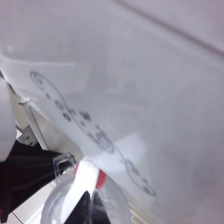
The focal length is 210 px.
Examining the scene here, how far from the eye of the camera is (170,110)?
0.06m

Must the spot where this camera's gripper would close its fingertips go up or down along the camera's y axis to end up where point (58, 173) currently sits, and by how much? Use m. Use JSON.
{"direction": "down", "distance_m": 0.028}

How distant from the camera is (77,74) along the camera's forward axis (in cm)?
8.0

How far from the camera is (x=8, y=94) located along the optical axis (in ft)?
0.49

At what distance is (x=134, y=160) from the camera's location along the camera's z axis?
0.10 meters

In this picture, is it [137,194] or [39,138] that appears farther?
[39,138]

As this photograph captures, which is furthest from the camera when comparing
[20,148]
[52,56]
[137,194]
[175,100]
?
[20,148]

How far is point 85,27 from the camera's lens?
0.204 feet

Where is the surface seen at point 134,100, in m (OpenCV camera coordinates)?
(0.007, -0.004, 0.068)

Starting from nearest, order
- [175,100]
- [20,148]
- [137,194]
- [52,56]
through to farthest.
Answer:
1. [175,100]
2. [52,56]
3. [137,194]
4. [20,148]

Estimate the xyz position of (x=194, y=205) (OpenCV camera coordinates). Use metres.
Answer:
(0.033, 0.037, 0.085)

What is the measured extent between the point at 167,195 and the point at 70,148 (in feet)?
0.51

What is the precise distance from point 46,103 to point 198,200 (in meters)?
0.09

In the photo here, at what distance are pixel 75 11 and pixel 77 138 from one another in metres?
0.08

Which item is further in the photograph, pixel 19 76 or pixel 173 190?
pixel 19 76

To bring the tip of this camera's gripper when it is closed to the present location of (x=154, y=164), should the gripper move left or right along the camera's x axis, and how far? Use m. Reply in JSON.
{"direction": "right", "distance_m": 0.027}

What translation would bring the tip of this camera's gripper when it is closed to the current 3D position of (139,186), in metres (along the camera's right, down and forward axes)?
(0.025, 0.001, 0.014)

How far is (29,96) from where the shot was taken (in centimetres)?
13.9

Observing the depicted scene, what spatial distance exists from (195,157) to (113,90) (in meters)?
0.03

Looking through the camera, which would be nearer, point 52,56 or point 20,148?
point 52,56

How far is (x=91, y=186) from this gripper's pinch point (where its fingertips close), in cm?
4.2

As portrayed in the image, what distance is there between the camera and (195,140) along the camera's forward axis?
61mm

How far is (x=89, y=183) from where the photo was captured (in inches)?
5.37

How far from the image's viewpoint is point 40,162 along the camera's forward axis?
0.21 metres

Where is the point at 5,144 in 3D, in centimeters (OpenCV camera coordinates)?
(-6.8, 2.1, 13.5)

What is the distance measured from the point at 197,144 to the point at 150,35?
0.109ft
